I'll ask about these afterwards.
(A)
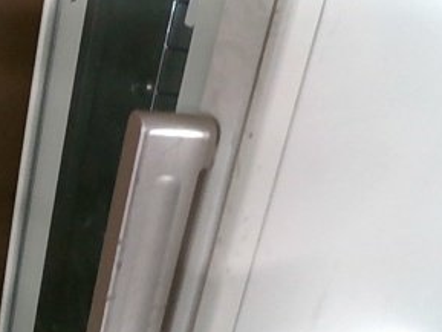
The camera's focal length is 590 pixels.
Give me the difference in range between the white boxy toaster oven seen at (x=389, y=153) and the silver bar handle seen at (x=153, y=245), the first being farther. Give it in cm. 2.9
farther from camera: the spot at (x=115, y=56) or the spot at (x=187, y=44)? spot at (x=115, y=56)
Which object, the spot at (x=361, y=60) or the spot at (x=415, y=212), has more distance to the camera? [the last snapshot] spot at (x=415, y=212)
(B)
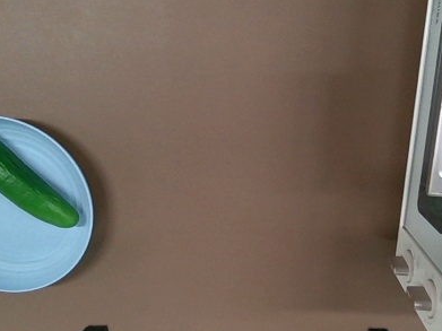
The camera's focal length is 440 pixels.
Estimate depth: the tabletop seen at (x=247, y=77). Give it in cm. 52.0
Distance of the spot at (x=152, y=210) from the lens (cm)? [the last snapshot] 56.6
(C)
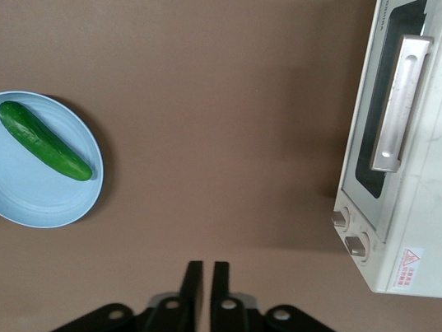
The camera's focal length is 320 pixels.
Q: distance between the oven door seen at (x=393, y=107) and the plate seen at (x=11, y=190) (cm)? 57.8
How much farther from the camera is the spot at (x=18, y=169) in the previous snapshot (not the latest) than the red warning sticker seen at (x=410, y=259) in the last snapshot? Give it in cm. 20.6
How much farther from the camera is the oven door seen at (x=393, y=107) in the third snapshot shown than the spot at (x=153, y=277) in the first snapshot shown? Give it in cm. 11.1
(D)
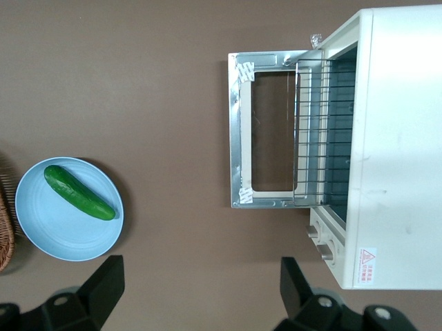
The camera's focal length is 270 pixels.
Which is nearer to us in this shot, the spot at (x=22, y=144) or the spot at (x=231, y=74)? spot at (x=231, y=74)
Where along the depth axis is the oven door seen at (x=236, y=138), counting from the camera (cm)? 48.9
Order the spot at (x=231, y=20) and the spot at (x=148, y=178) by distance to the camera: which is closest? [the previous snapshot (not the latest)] spot at (x=231, y=20)
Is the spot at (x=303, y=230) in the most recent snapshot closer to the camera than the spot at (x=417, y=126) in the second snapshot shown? no
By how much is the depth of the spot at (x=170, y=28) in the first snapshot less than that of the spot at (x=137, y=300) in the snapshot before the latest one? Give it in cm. 40.0
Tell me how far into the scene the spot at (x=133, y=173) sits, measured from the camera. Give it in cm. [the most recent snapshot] 54.6
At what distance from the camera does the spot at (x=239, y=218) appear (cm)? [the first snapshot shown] 18.3
